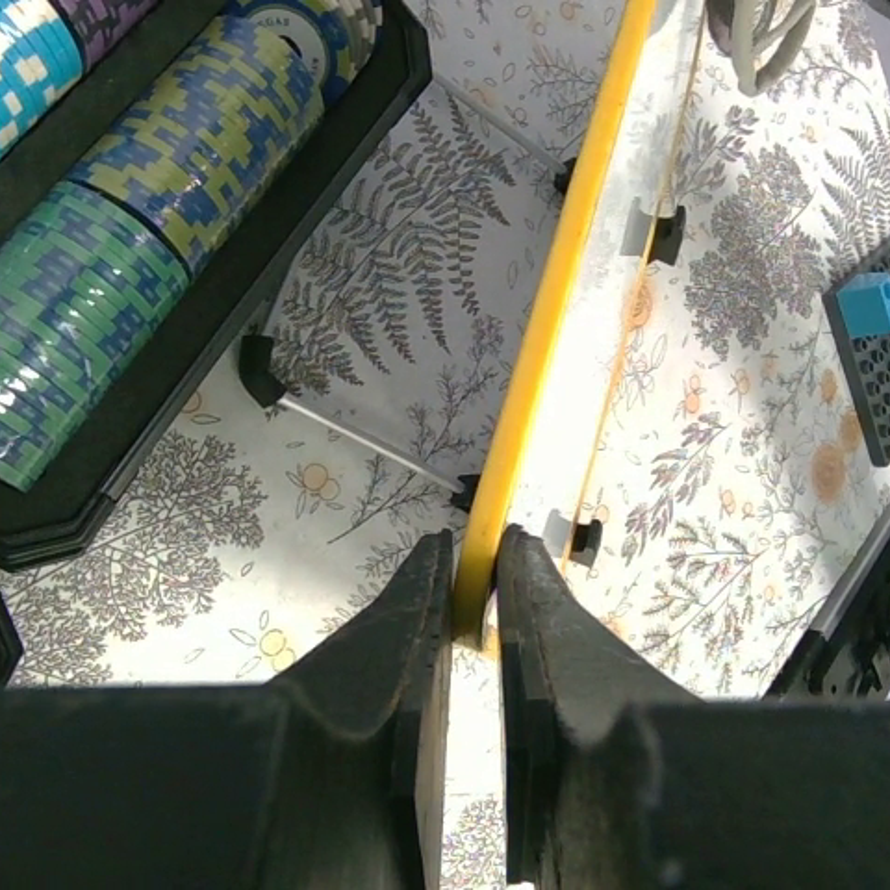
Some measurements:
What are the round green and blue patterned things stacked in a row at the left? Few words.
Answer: Poker chips
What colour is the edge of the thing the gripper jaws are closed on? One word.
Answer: Yellow
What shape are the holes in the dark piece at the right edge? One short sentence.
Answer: The holes look round.
What's the distance between the gripper's fingertips and the spot @ x=547, y=316?
Answer: 0.045m.
